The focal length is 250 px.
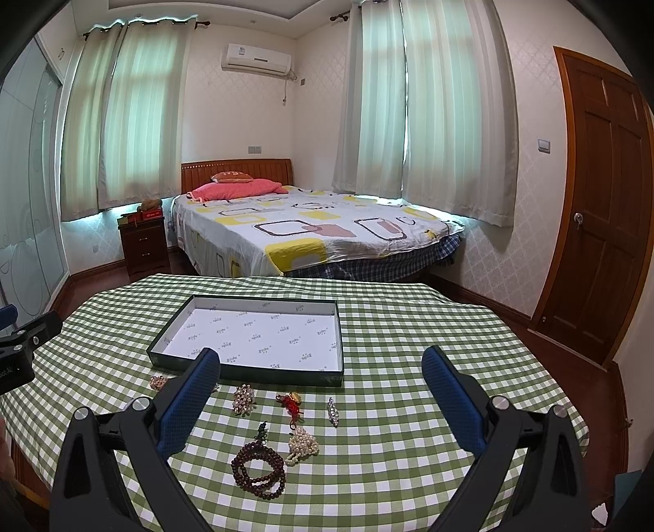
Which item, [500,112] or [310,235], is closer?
[310,235]

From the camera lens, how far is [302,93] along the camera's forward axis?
7.988 feet

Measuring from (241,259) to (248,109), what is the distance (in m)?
2.489

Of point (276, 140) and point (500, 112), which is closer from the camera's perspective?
point (500, 112)

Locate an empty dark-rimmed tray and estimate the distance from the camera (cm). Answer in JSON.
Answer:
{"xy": [245, 370], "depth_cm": 34.1}

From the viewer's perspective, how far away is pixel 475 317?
1.764 ft

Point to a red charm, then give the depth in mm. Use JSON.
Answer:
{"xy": [291, 403], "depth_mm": 311}

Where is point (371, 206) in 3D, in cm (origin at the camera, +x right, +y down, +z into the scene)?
(37.7, -53.4, 171.9)

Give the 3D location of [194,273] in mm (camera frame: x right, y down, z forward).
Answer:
(-1056, -70, 1945)

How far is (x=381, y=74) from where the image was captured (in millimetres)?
1530

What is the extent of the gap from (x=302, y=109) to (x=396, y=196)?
173.7 centimetres

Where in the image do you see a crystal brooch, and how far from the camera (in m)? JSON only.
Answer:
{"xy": [243, 399], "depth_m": 0.308}

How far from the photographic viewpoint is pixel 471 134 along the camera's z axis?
4.044 feet

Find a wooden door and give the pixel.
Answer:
(597, 213)

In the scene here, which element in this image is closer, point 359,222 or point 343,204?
point 359,222

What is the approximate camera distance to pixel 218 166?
235.1 centimetres

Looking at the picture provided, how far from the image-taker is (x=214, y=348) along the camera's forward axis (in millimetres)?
418

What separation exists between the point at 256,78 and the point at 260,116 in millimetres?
529

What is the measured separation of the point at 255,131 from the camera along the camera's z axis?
251.9 centimetres

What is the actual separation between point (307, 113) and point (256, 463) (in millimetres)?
3133

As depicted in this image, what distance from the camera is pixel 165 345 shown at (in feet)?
1.310

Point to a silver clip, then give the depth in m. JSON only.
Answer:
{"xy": [332, 411], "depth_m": 0.304}

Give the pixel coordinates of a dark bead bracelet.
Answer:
(258, 471)
